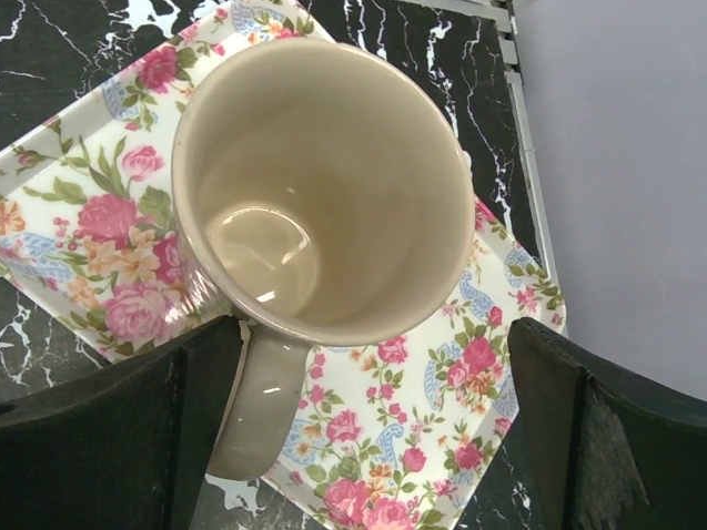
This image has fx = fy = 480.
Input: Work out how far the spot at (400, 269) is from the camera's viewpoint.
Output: Roughly 184 millimeters
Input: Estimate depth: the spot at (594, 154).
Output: Roughly 359 millimeters
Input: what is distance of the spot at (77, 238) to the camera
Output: Roughly 239 millimeters
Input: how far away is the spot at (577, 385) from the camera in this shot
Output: Roughly 90 millimeters
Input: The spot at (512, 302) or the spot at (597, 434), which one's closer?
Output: The spot at (597, 434)
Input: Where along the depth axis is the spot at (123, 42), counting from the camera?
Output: Roughly 266 millimeters
